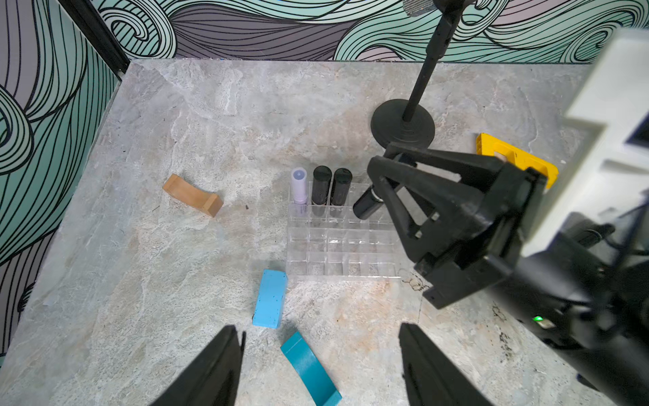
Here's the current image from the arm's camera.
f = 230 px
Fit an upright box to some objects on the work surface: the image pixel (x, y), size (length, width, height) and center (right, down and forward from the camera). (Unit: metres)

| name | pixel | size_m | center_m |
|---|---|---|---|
| orange wooden block | [209, 203] | [0.080, 0.025, 0.022] | [-0.184, -0.007, 0.319] |

